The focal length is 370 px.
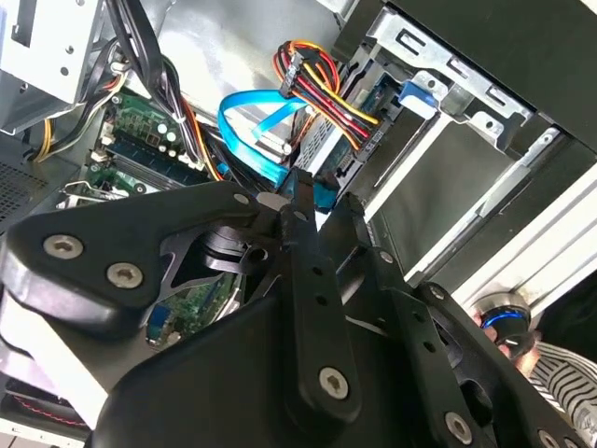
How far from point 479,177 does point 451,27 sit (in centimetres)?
10.6

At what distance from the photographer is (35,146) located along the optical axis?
0.338m

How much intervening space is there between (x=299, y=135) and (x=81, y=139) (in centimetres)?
21.3

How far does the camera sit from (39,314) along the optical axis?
64mm

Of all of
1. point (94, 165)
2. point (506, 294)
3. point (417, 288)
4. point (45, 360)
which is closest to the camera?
point (45, 360)

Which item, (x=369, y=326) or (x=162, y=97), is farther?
(x=162, y=97)

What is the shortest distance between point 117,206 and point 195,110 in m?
0.273

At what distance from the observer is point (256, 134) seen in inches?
10.64

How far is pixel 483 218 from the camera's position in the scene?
187 millimetres

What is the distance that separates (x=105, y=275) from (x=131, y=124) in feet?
0.954

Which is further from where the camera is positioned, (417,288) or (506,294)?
(506,294)

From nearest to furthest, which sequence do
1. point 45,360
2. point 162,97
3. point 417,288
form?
point 45,360
point 417,288
point 162,97

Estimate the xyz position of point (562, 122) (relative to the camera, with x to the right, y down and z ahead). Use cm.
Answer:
(11.3, -4.2, 15.5)

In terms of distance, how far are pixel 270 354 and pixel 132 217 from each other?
43 millimetres

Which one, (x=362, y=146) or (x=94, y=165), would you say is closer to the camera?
(x=362, y=146)

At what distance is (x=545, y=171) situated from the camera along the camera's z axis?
0.169 metres

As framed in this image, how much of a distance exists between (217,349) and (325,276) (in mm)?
32

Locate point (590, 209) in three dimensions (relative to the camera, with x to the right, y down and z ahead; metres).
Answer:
(0.308, -0.013, 0.382)

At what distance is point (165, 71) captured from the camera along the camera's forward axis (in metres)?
0.240

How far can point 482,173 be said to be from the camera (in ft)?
0.709

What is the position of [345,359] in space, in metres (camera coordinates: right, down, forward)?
(0.009, 0.026, 0.069)

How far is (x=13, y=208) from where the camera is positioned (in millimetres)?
280

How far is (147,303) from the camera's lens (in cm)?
6.6
